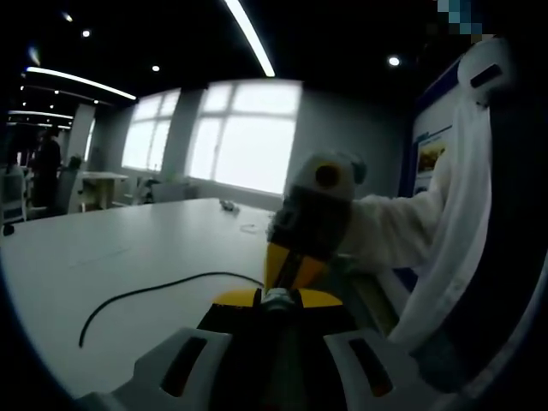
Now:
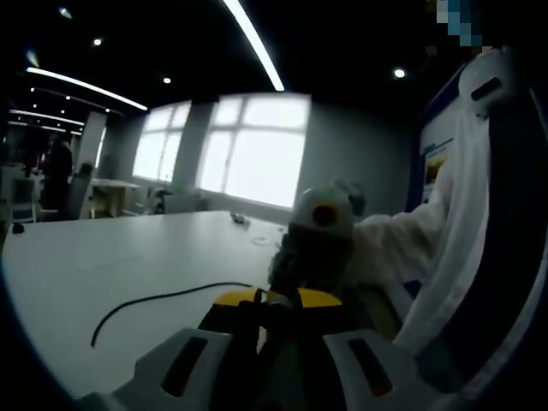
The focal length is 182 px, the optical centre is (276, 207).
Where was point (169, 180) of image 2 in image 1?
[158, 169]
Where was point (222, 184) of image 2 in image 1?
[211, 171]
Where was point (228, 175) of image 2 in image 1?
[217, 162]
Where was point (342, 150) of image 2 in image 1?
[334, 136]
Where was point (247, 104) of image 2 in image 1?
[236, 91]
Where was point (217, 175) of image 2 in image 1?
[207, 163]
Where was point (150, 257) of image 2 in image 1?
[139, 248]
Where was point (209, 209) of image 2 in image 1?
[198, 197]
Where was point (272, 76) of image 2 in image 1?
[263, 63]
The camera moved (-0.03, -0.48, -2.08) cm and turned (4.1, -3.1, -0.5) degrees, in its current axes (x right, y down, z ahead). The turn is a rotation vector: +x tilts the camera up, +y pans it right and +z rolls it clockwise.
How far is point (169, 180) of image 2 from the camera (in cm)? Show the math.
In image 1: (158, 169)
Lens distortion: too large to triangulate
Estimated depth ≈ 296.5 cm
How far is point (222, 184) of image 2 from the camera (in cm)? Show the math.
In image 1: (211, 171)
Lens distortion: small
Corrected for the turn = (211, 171) rotated by (-4.1, 3.1, 0.5) degrees = (223, 184)
Disparity in x = 223 - 222 = 1 px, too small to triangulate
Estimated depth ≈ 275.1 cm
